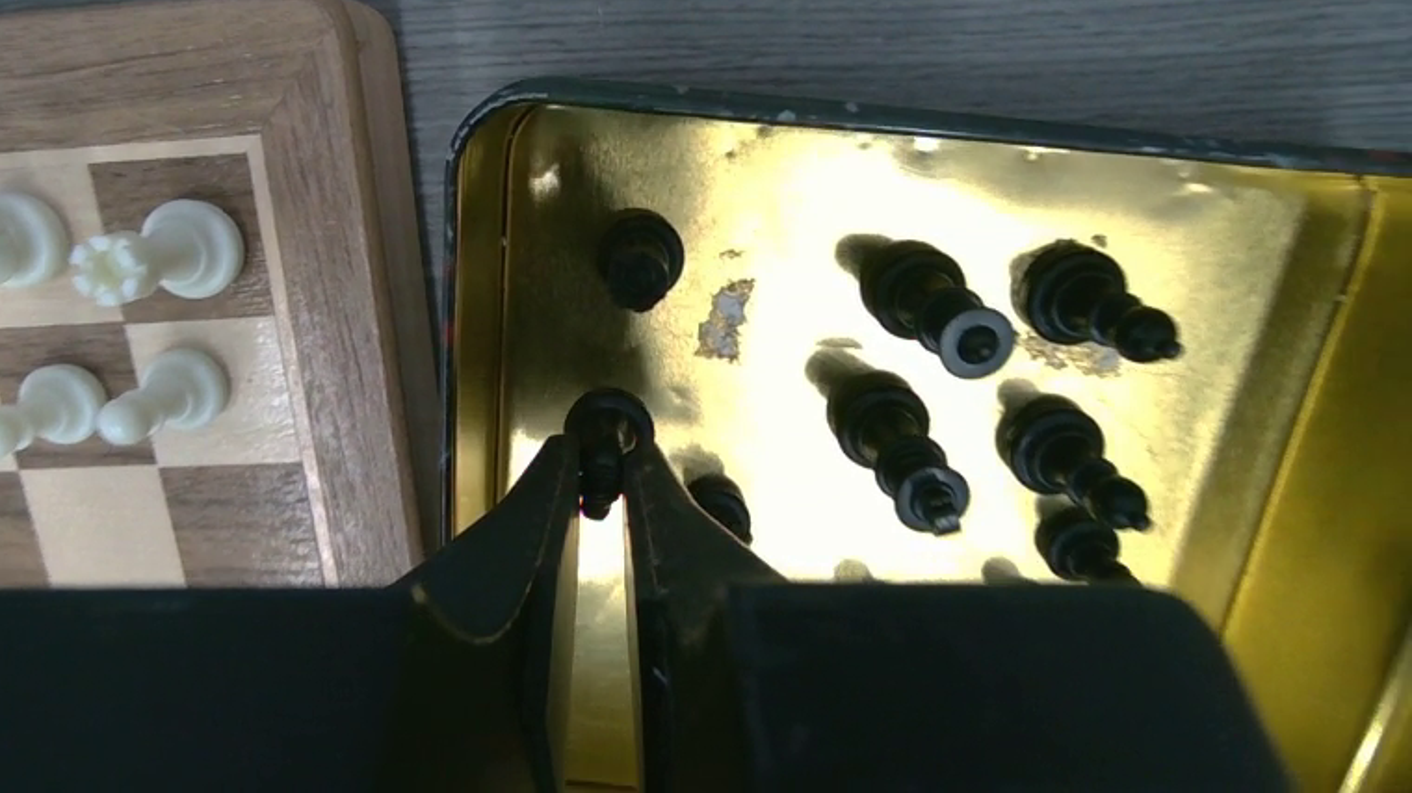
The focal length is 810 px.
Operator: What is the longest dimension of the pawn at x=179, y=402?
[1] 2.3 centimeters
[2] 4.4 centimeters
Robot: [1] 2.3 centimeters
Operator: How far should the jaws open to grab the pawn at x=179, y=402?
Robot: 1.3 centimeters
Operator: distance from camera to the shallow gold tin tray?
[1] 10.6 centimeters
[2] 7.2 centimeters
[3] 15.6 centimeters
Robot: [3] 15.6 centimeters
